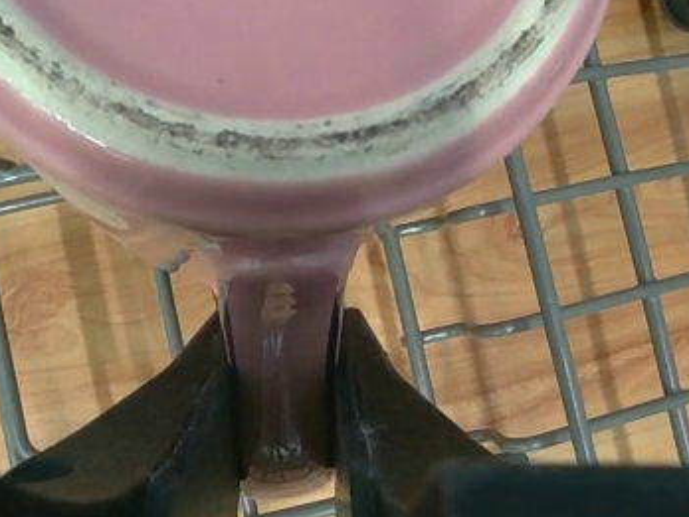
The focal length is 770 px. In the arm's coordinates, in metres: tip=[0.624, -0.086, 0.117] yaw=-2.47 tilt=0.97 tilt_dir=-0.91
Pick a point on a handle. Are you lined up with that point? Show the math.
Handle: pixel (280, 290)
Where the gripper would land if it went straight down: (291, 327)
Gap right in the picture: about 0.000 m
Gap up in the picture: about 0.006 m
Picture right, in the arm's axes = (cos(yaw), sin(yaw)) = (cos(-2.47), sin(-2.47)) = (-0.783, -0.622)
Picture up, in the arm's axes = (-sin(yaw), cos(yaw)) = (0.622, -0.783)
Move = gap right * picture right + gap up * picture up = 0.000 * (-0.783, -0.622) + 0.006 * (0.622, -0.783) = (0.004, -0.005) m
Goal = tip + move = (0.624, -0.086) + (0.004, -0.005) = (0.628, -0.091) m
Distance to move = sqrt(0.004^2 + (-0.005)^2) = 0.006 m
Lined up (within 0.02 m)? 0.006 < 0.02, so yes
